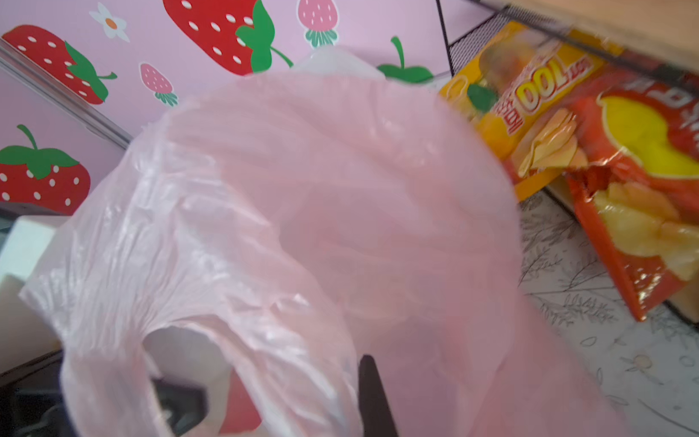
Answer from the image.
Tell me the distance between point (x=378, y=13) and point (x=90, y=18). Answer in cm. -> 53.3 centimeters
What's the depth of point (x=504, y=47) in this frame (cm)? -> 27.7 centimeters
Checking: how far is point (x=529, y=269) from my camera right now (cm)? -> 25.5 centimeters
